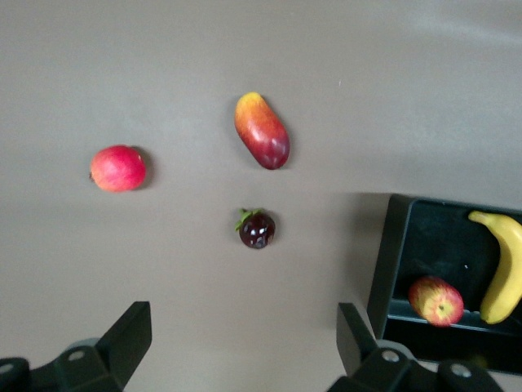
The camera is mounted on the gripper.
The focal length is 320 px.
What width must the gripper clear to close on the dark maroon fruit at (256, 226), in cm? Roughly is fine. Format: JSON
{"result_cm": 6}
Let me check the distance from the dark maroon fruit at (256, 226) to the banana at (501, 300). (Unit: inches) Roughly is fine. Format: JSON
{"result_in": 16}
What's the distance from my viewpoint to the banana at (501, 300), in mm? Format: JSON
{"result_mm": 509}
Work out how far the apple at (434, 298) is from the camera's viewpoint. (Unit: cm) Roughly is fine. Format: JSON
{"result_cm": 48}
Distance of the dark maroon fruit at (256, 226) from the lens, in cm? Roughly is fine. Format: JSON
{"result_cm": 49}
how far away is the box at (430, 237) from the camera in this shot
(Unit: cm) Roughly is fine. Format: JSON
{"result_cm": 53}
